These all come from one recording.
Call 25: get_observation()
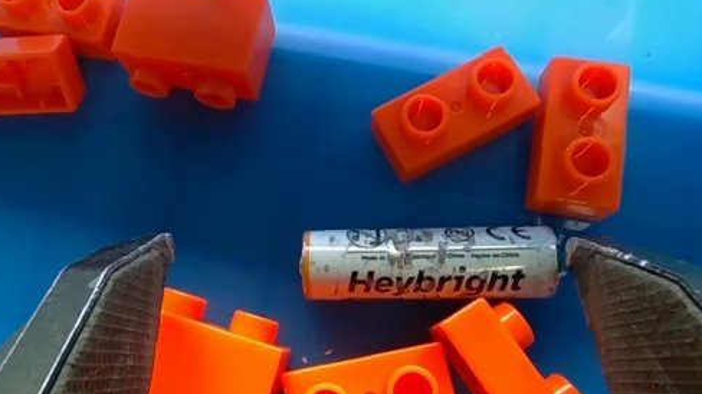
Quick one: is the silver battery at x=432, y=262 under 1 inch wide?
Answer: yes
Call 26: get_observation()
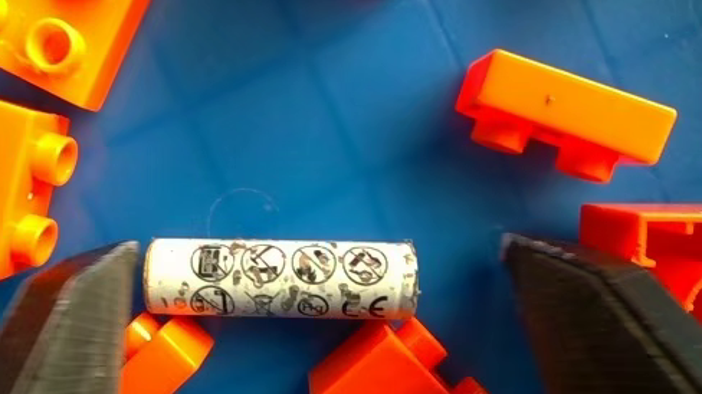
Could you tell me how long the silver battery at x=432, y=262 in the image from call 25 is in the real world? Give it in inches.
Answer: 2.1 inches
